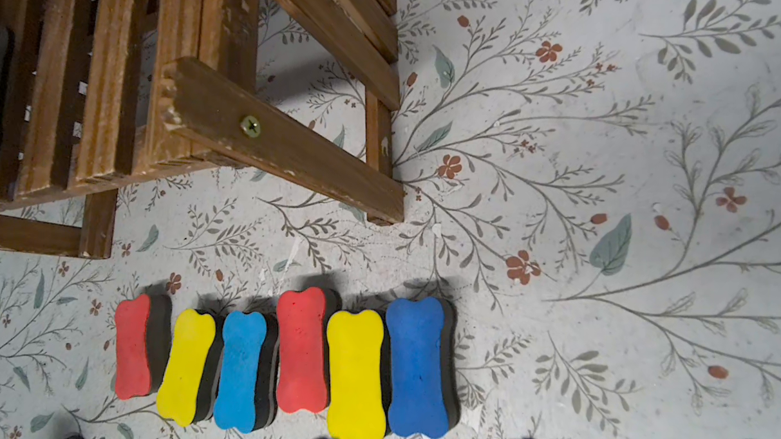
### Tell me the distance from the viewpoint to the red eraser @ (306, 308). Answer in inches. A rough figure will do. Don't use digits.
eleven inches

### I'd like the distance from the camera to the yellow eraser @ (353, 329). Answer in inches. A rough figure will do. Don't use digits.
ten inches

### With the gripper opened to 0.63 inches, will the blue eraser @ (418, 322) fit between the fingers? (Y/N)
N

